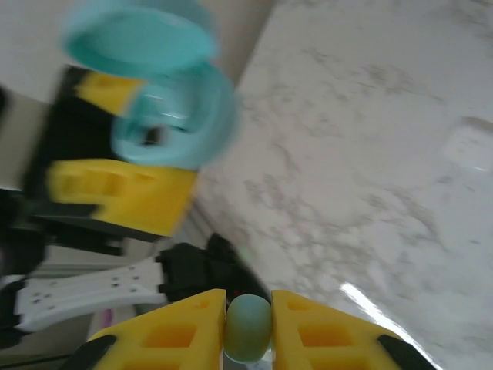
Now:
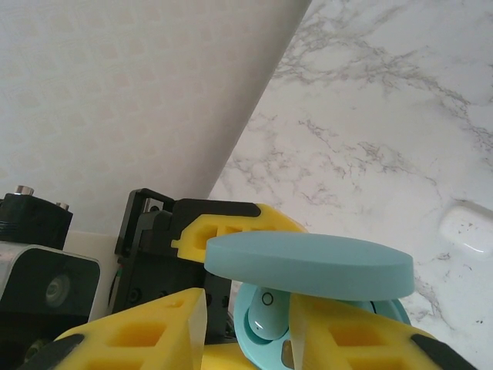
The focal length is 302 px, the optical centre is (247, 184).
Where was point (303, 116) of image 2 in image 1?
[307, 43]
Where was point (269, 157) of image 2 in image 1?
[272, 92]
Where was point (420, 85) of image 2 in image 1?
out of view
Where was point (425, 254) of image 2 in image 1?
[425, 178]
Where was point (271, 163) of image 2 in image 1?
[274, 97]
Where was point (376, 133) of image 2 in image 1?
[382, 54]
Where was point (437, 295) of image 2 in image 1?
[434, 218]
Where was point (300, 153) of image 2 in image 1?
[302, 84]
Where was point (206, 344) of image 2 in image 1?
moved
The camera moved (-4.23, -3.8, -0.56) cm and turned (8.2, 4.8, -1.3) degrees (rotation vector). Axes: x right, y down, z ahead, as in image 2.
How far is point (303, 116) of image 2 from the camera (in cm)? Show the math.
Same point in image 1: (307, 43)
Lens distortion: small
With the camera's turn undone = (307, 43) rotated by (-8.2, -4.8, 1.3) degrees = (281, 95)
Shift in x = 281 - 303 = -22 px
Pixels from centre = 281 - 247 = 34 px
Depth = (focal length · move right - pixels from centre · move ahead) / shift = (302 · (-4.23) - 34 · (-0.56)) / (-22) = (-1277.46 - (-19.04)) / (-22) = -1258.42 / (-22) = 57.2 cm
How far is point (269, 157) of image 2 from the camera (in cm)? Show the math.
Same point in image 1: (272, 92)
Lens distortion: small
With the camera's turn undone = (272, 92) rotated by (-8.2, -4.8, 1.3) degrees = (248, 138)
Shift in x = 248 - 269 = -21 px
Pixels from centre = 248 - 247 = 1 px
Depth = (focal length · move right - pixels from centre · move ahead) / shift = (302 · (-4.23) - 1 · (-0.56)) / (-21) = (-1277.46 - (-0.56)) / (-21) = -1276.9 / (-21) = 60.8 cm
